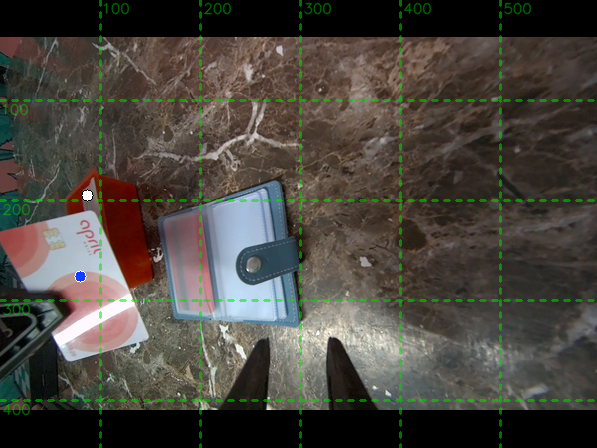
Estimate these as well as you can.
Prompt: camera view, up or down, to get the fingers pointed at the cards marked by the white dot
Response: up

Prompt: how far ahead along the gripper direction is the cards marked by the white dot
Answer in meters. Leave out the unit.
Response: 0.165

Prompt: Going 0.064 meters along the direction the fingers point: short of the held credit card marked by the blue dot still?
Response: No

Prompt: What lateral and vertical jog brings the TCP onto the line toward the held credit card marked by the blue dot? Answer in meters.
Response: left: 0.131, up: 0.006

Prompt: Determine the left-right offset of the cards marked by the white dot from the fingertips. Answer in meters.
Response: left: 0.229

